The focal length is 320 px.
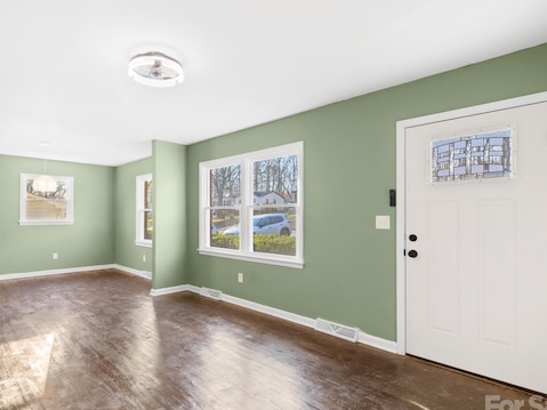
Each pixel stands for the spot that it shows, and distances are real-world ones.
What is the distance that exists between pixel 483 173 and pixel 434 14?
130cm

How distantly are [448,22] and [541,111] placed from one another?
100cm

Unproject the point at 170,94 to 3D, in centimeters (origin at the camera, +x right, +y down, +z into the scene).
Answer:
(-107, -114, 328)

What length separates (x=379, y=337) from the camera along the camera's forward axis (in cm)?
327

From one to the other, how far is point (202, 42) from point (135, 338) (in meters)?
2.91

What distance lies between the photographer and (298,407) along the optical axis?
2.18 metres

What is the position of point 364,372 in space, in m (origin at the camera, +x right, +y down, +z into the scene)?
(0.74, 1.40, 2.73)

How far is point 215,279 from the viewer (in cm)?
501

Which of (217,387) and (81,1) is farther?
(217,387)

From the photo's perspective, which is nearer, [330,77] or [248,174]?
[330,77]

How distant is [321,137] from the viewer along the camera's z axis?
384 centimetres

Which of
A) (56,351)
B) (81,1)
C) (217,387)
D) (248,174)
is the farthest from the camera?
(248,174)

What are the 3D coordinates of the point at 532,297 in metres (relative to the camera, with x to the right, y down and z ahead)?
(1.88, 0.69, 2.58)

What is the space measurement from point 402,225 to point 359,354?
1.28m

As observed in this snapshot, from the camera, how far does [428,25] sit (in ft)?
7.58

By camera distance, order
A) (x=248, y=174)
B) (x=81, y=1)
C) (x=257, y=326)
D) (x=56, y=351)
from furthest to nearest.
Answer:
(x=248, y=174)
(x=257, y=326)
(x=56, y=351)
(x=81, y=1)

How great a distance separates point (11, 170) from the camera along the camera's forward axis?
6.05 metres

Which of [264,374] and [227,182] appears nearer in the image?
[264,374]

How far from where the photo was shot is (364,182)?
346 centimetres

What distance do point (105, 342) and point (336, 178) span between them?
3.02 meters

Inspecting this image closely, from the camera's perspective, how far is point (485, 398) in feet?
8.05

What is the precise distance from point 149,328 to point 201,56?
2924mm

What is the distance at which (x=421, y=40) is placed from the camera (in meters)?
2.49
